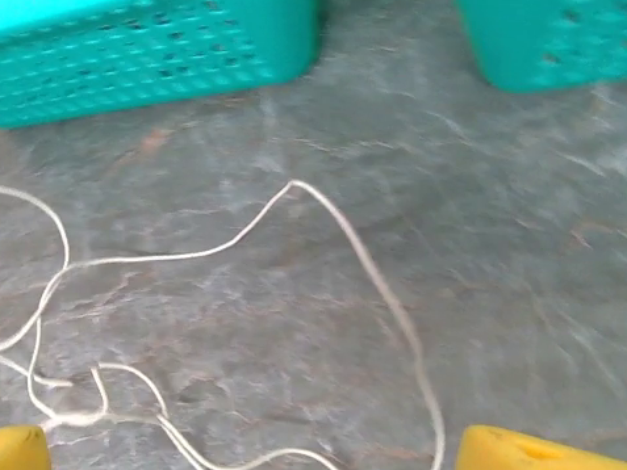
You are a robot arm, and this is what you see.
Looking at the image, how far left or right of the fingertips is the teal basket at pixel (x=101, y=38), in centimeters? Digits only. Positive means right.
-6
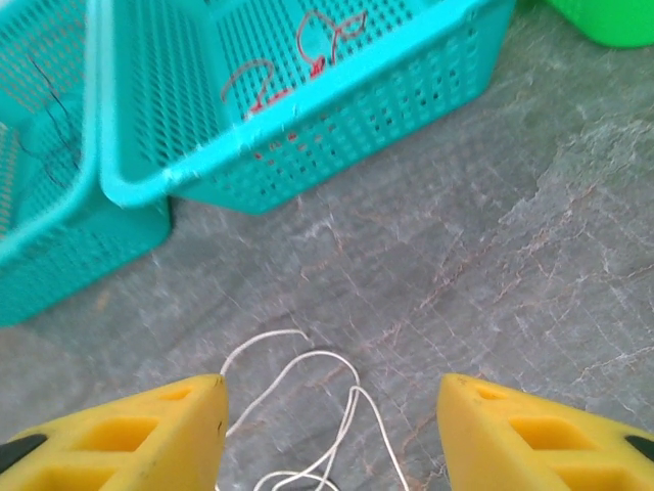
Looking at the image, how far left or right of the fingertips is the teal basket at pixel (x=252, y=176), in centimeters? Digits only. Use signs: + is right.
-5
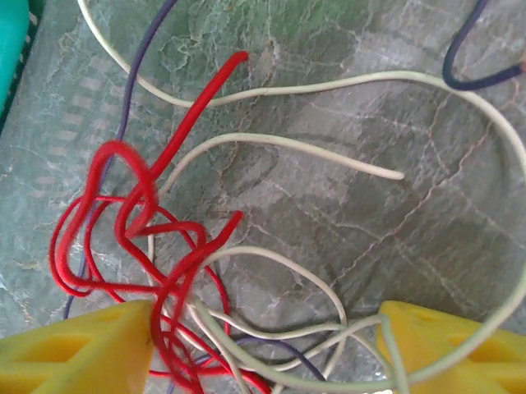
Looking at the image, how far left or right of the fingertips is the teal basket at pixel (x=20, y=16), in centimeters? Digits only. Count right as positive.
-9
